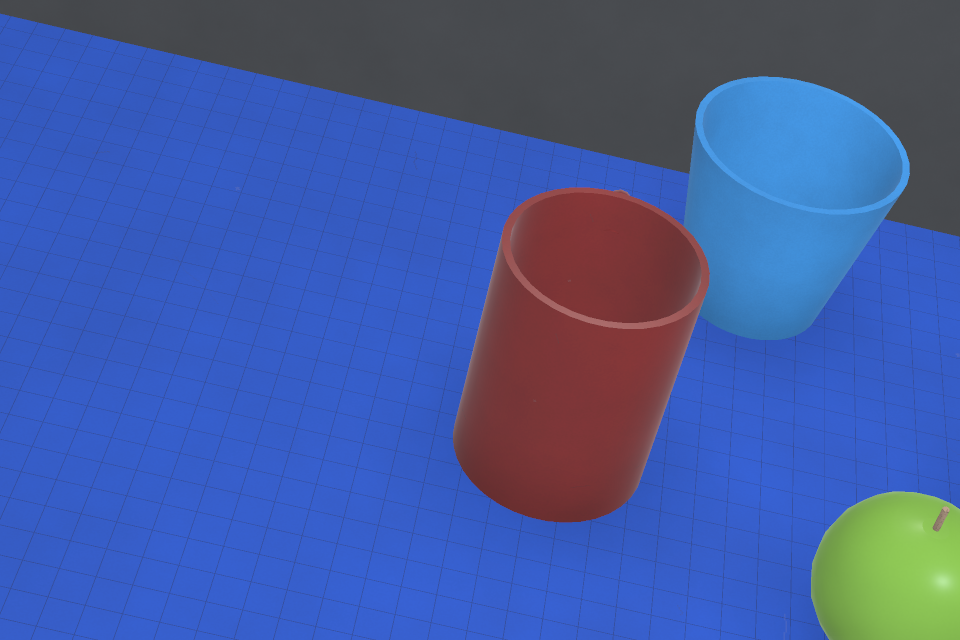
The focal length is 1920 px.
Q1. Please report the distance between the lens and the mug at (570,373).
(A) 66.6 centimeters
(B) 136.2 centimeters
A1. A

Q2. How far off is point (894,323) from whoever took this picture?
(A) 59.7 centimeters
(B) 83.9 centimeters
A2. B

Q3. which is deeper the cup at (793,162) or point (367,530)
(A) the cup at (793,162)
(B) point (367,530)
A3. A

Q4. Between point (282,579) and point (253,60), which is at greater depth?
(A) point (282,579)
(B) point (253,60)
A4. B

Q5. Estimate the distance that separates the mug at (570,373) and the cup at (793,162).
(A) 21.5 centimeters
(B) 51.6 centimeters
(C) 13.9 centimeters
(D) 33.3 centimeters
A5. A

Q6. I'd like the distance from the camera to point (585,505).
(A) 132.6 centimeters
(B) 38.3 centimeters
(C) 71.3 centimeters
(D) 246.7 centimeters
A6. C

Q7. What's the depth to point (761,315)?
(A) 116.3 centimeters
(B) 80.2 centimeters
A7. B

Q8. How much is the distance from point (253,60) to point (761,315)?
(A) 42.8 centimeters
(B) 20.5 centimeters
A8. A

